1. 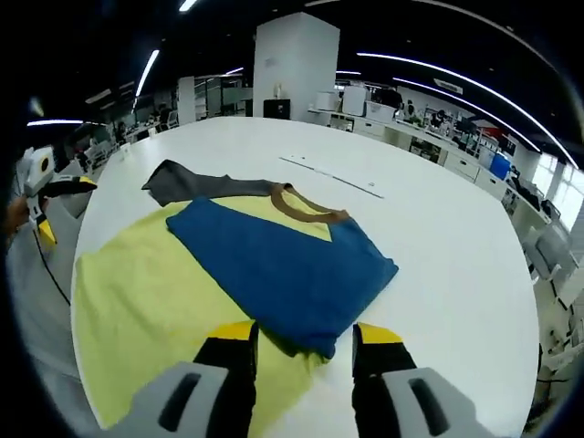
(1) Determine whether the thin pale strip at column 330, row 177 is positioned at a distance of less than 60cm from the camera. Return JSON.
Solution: {"answer": true}
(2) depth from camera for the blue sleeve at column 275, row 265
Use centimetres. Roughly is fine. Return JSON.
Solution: {"answer_cm": 21}
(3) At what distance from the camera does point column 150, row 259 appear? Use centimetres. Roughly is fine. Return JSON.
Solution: {"answer_cm": 19}
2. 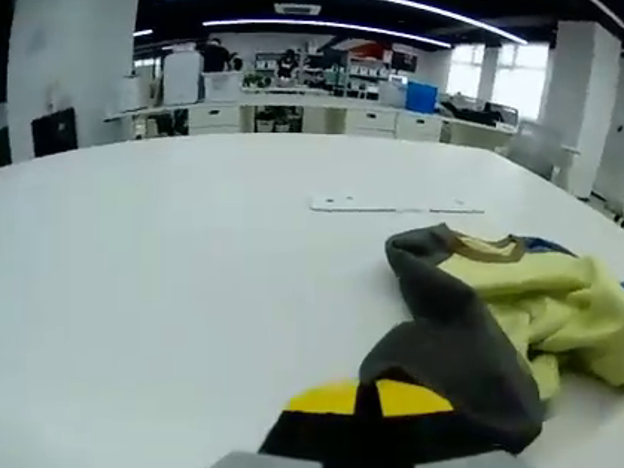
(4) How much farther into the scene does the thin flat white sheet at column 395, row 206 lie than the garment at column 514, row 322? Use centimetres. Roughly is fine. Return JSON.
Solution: {"answer_cm": 28}
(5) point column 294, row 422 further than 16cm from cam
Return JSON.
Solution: {"answer": false}
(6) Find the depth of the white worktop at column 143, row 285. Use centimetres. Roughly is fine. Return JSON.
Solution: {"answer_cm": 30}
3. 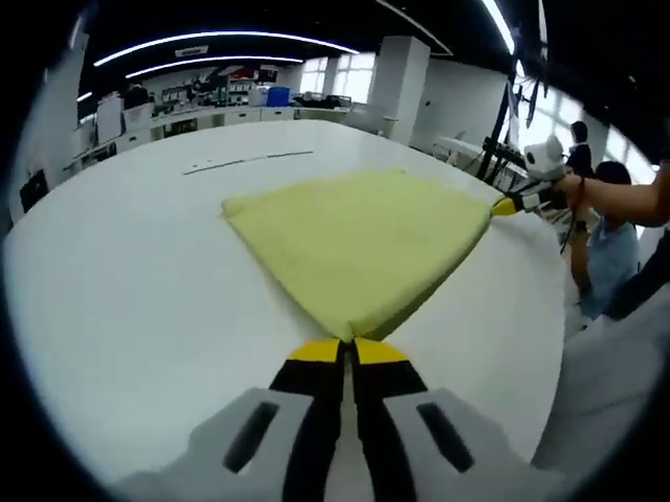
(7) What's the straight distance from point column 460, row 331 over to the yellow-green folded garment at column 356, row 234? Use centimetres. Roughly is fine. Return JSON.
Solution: {"answer_cm": 13}
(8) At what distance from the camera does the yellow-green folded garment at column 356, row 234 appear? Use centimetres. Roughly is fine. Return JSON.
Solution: {"answer_cm": 21}
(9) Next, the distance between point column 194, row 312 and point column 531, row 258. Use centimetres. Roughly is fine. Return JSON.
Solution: {"answer_cm": 42}
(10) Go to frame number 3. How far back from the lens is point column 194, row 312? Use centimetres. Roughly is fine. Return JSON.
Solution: {"answer_cm": 13}
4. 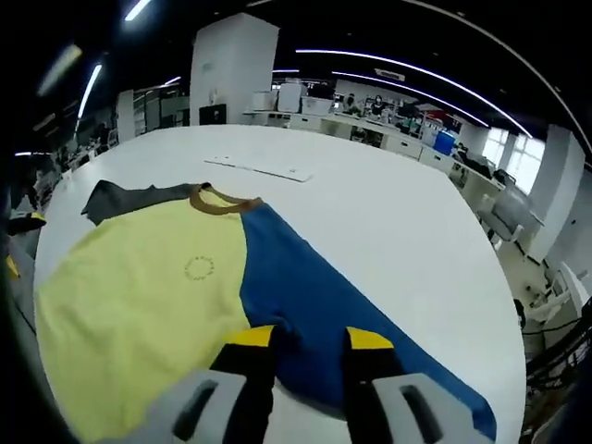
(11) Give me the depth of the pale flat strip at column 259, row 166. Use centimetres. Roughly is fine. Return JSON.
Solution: {"answer_cm": 41}
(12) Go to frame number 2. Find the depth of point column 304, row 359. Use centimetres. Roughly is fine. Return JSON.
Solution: {"answer_cm": 23}
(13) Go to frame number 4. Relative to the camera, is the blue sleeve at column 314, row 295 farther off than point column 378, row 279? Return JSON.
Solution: {"answer": false}
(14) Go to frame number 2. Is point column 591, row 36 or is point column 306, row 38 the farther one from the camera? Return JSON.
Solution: {"answer": "point column 306, row 38"}
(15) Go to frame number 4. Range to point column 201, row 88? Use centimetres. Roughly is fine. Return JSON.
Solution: {"answer_cm": 196}
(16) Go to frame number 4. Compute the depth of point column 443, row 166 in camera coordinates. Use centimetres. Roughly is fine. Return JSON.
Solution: {"answer_cm": 162}
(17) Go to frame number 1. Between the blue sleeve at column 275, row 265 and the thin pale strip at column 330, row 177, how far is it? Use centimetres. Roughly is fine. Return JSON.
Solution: {"answer_cm": 27}
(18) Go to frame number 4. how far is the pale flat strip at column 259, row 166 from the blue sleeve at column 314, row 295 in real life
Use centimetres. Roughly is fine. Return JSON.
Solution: {"answer_cm": 34}
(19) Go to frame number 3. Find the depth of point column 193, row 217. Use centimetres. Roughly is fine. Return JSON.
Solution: {"answer_cm": 21}
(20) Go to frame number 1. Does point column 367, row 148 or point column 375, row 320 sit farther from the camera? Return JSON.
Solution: {"answer": "point column 367, row 148"}
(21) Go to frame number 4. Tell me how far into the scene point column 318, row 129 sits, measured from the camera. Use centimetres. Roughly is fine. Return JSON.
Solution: {"answer_cm": 197}
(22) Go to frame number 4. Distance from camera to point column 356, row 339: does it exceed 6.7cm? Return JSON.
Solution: {"answer": true}
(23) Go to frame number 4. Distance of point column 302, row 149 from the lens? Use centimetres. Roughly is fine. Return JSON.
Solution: {"answer_cm": 55}
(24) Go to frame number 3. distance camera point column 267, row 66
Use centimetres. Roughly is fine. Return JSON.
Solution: {"answer_cm": 516}
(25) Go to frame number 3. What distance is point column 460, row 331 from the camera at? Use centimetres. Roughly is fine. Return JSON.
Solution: {"answer_cm": 15}
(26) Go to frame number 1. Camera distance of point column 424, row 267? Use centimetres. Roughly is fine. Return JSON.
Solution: {"answer_cm": 22}
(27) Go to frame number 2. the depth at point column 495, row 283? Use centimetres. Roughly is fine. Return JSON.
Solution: {"answer_cm": 22}
